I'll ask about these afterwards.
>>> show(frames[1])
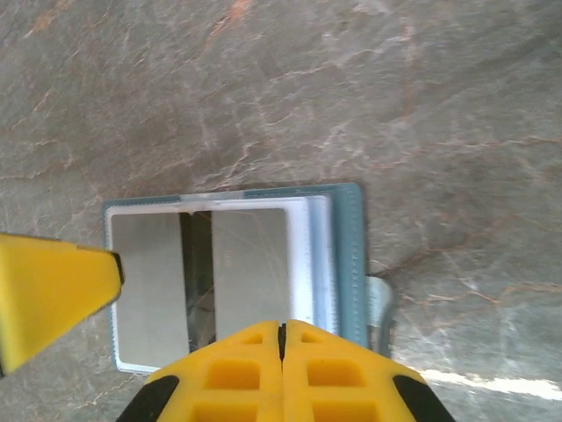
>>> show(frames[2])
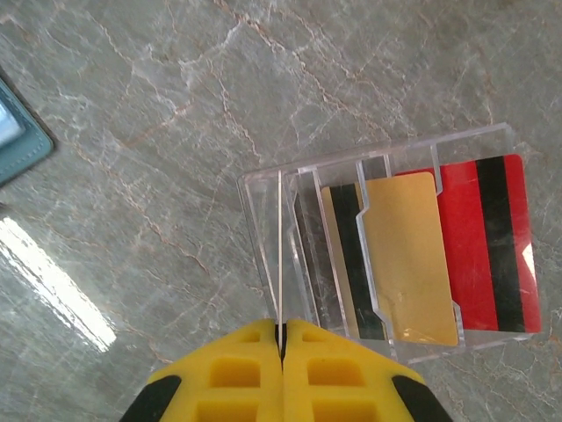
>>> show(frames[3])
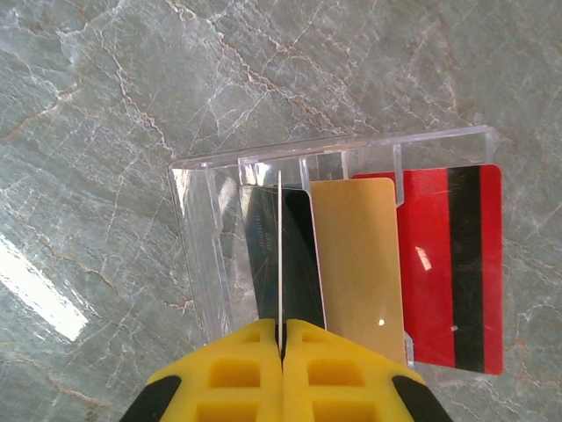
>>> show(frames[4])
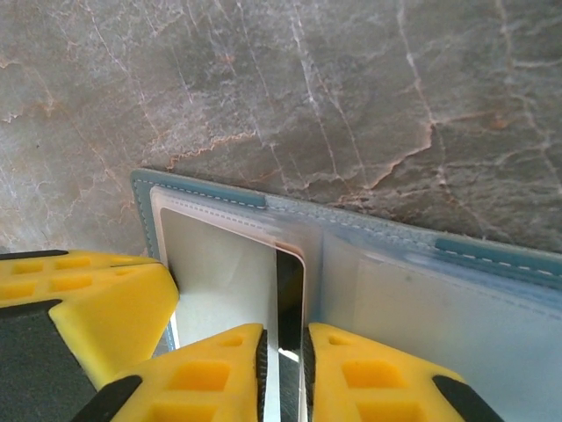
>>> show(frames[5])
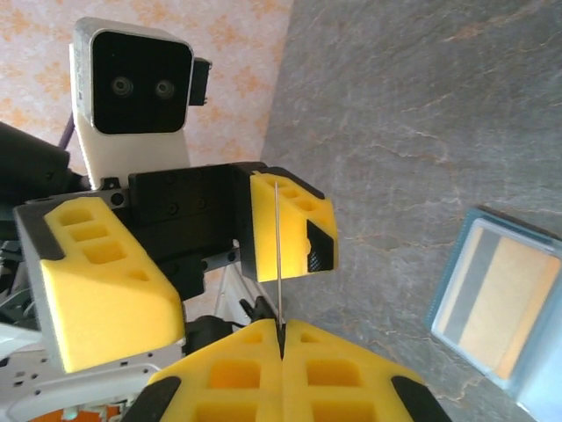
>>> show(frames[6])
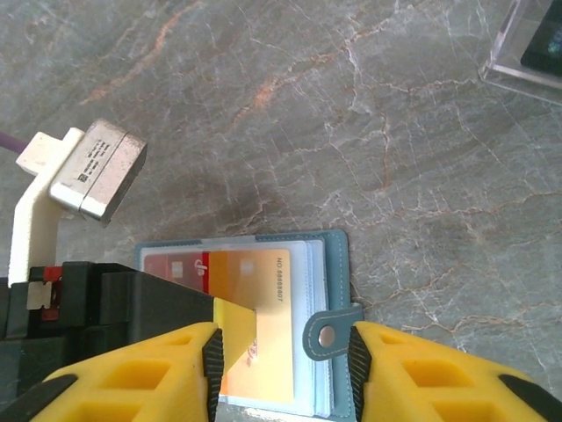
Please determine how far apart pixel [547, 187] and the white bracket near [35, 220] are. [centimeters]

roughly 22.5 cm

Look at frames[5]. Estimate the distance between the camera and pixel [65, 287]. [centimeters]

roughly 8.7 cm

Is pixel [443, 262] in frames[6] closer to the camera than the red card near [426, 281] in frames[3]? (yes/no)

no

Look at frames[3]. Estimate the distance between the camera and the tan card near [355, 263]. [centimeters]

roughly 13.0 cm

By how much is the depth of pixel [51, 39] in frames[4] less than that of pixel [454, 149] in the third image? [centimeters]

7.3 cm

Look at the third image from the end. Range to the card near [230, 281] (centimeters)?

roughly 10.4 cm

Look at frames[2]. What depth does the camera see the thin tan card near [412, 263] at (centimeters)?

roughly 15.9 cm

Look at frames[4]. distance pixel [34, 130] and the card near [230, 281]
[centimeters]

roughly 12.0 cm

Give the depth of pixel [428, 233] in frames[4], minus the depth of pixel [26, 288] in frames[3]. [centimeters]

-8.3 cm

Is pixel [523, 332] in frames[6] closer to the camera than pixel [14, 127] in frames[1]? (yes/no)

yes

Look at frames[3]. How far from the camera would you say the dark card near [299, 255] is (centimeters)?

roughly 12.7 cm

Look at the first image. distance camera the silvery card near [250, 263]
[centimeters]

roughly 16.6 cm

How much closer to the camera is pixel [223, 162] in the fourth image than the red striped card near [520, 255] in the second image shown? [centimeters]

6.1 cm

